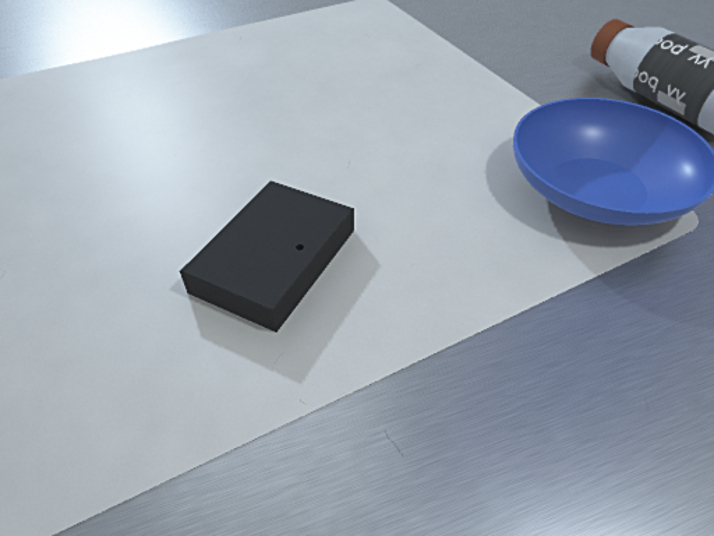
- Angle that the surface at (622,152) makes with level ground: 29°
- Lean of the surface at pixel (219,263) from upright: 90°
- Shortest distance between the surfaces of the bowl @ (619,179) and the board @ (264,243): 9.3cm
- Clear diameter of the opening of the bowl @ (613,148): 10.4cm
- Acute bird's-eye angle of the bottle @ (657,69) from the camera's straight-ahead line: 30°
